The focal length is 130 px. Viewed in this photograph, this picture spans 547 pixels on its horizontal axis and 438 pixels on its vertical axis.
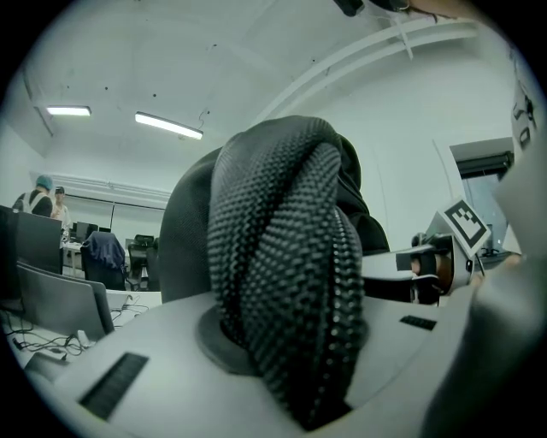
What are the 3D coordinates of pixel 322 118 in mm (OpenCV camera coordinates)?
(555, -1159, 1237)

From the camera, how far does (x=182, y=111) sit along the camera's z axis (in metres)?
1.55

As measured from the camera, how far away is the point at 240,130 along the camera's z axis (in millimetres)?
2205

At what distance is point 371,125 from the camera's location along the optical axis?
33.15 inches

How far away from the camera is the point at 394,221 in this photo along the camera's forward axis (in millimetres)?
721

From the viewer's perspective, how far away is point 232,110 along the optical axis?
5.774ft

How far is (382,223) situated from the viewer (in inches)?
30.83

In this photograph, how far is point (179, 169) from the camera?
2.40 meters

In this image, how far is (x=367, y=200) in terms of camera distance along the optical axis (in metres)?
0.89

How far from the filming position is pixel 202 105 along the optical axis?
1.56 meters

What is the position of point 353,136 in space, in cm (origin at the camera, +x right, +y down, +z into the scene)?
(73.0, -75.8, 97.7)

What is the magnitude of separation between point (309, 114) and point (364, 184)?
120.9 centimetres

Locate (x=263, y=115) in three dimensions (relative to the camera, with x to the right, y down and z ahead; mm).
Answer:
(-145, -1311, 1388)
